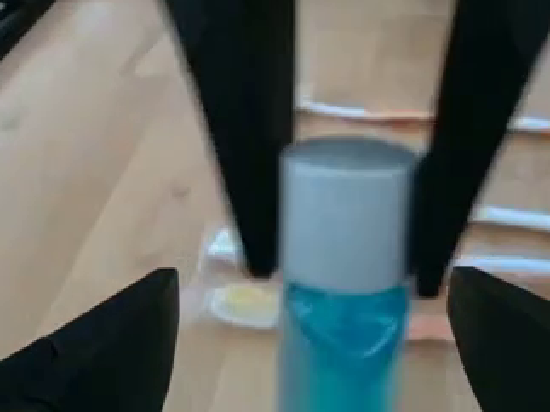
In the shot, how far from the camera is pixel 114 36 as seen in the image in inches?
17.38

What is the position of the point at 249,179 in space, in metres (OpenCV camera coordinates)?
(-0.004, -0.004, 0.087)

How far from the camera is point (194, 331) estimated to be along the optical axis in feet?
0.836

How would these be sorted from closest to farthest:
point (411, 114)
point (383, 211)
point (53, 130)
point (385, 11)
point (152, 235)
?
1. point (383, 211)
2. point (152, 235)
3. point (411, 114)
4. point (53, 130)
5. point (385, 11)

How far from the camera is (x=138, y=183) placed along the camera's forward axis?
325mm

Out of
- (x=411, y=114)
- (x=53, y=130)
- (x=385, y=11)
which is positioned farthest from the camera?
(x=385, y=11)

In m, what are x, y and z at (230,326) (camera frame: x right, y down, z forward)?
(-0.020, 0.055, 0.254)

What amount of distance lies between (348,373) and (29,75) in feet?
1.326

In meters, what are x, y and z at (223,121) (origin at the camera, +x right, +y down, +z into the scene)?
(-0.008, -0.013, 0.084)

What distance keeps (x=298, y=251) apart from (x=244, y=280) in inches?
7.44

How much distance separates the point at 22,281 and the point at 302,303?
0.241 meters

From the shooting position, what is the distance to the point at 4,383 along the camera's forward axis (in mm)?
61

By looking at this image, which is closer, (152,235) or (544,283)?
(544,283)

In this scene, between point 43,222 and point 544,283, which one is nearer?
point 544,283

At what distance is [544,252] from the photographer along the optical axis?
26.1cm

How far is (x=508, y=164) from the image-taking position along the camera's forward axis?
302 millimetres

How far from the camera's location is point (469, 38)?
0.071 metres

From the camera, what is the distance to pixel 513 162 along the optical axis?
30.2 cm

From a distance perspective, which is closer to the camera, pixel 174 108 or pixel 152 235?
pixel 152 235

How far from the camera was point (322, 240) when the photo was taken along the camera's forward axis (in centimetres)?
8.1

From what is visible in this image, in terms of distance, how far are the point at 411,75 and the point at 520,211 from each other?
0.428 ft

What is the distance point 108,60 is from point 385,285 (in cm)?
38.6

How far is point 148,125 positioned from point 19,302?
140mm
